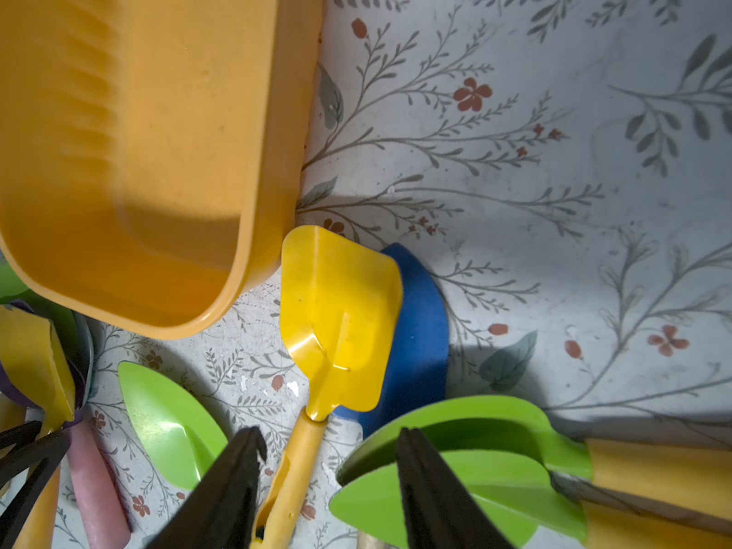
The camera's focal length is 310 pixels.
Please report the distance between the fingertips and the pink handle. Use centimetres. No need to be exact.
28 cm away.
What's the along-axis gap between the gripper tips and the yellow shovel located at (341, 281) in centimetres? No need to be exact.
Around 8 cm to go.
